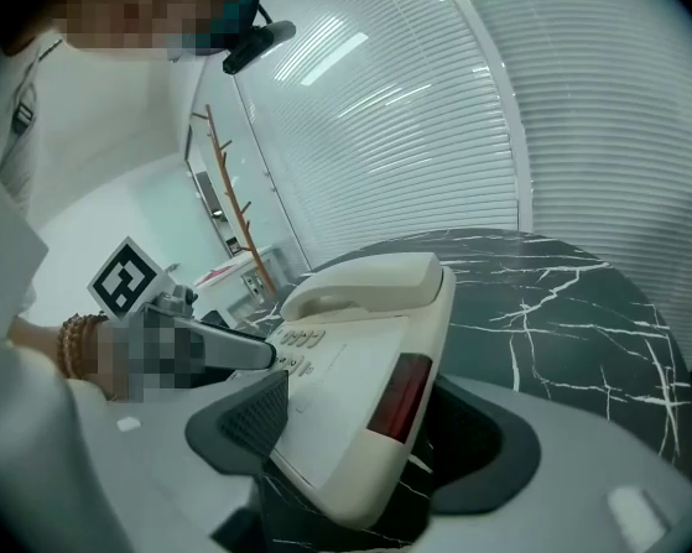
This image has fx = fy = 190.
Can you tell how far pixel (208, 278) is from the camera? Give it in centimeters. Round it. around 136 cm
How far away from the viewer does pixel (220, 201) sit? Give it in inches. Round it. around 77 in
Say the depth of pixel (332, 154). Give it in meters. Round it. around 0.81 m
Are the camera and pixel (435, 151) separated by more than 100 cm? no
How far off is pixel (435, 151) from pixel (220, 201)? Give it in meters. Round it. around 2.33 m
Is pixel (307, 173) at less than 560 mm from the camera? no
